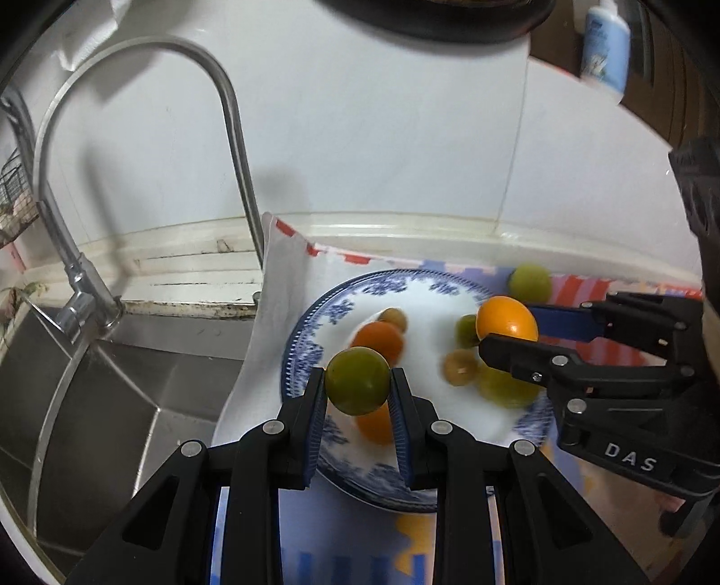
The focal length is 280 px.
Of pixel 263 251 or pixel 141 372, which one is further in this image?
pixel 141 372

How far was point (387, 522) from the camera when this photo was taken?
0.130m

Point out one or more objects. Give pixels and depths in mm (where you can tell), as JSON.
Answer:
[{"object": "blue-white bottle", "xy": [605, 43]}, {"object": "green fruit", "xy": [357, 380], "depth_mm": 106}, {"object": "sink", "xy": [112, 396]}, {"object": "curved steel faucet", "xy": [214, 74]}]

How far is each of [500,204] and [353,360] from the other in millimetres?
240

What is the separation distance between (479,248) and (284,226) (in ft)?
0.658

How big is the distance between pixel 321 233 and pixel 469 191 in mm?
155

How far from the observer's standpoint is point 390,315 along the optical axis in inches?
8.49

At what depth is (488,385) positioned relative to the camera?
16.9 centimetres

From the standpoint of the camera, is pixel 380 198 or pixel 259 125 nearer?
pixel 259 125

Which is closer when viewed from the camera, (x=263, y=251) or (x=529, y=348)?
(x=529, y=348)

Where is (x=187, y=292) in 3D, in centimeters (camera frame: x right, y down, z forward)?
(-19.7, -1.5, 28.0)

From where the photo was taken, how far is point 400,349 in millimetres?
190

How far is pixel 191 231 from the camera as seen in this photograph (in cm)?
27.7

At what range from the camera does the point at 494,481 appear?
0.202ft

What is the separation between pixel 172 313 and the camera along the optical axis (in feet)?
0.897

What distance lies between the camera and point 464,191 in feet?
0.795

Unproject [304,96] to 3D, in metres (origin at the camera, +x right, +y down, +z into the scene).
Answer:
(-0.044, -0.177, 0.182)

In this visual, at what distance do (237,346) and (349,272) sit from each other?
0.130 m
